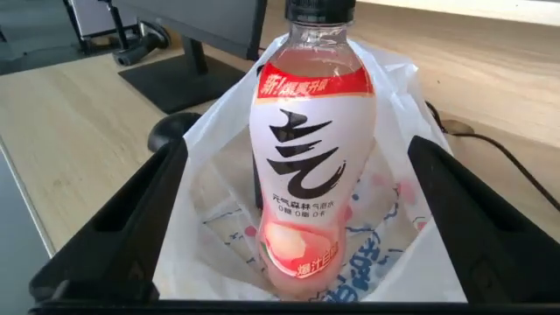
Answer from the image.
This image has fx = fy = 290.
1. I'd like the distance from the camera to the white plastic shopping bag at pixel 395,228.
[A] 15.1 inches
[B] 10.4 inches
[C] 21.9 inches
B
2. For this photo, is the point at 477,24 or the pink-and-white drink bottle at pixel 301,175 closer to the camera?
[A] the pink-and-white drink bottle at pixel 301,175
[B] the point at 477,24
A
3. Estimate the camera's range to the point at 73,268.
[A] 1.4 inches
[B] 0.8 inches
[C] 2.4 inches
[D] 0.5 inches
C
